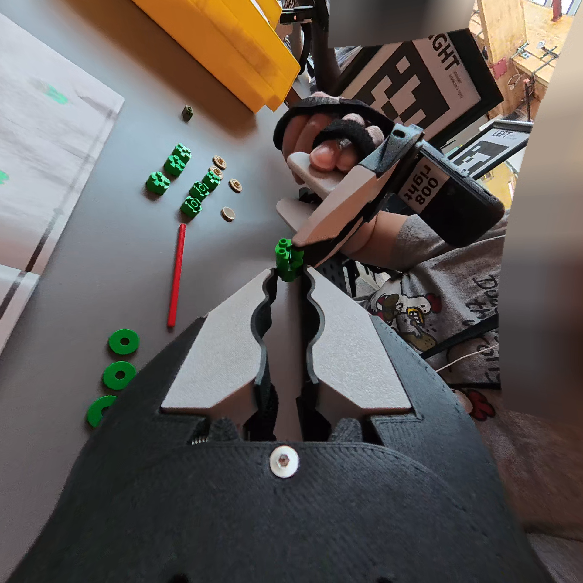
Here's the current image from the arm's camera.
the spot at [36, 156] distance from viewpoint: 6 inches
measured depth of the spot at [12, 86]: 6 inches
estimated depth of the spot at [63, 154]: 7 inches
